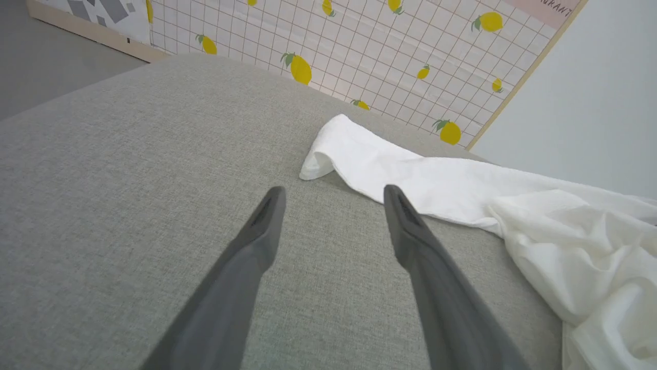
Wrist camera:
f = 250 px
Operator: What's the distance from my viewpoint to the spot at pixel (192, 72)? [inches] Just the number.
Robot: 12.6
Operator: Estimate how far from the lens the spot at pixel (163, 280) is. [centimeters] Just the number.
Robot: 13.6
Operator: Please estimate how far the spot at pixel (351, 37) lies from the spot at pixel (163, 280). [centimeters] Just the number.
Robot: 83.1
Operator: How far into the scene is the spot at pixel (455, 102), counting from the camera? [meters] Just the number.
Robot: 0.845
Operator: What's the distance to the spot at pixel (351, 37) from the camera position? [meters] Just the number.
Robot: 0.783
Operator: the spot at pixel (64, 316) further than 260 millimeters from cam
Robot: No
